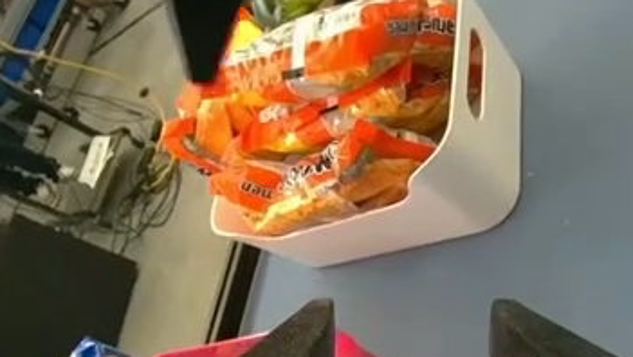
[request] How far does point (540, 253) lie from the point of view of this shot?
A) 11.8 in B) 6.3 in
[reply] A
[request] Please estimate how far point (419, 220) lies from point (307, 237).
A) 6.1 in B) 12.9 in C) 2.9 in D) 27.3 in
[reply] C
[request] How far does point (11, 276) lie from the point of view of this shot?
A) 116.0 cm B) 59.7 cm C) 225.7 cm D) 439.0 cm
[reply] C
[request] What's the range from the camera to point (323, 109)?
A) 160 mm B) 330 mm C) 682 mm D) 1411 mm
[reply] B
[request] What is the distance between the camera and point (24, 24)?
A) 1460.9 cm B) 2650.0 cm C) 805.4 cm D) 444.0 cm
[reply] D
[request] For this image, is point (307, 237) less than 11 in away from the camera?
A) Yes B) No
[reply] B
